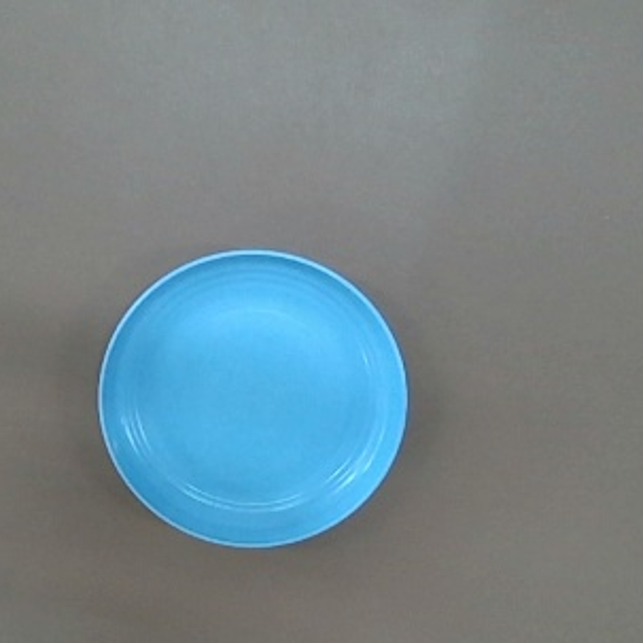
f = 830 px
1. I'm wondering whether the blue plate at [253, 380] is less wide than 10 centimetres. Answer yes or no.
No.
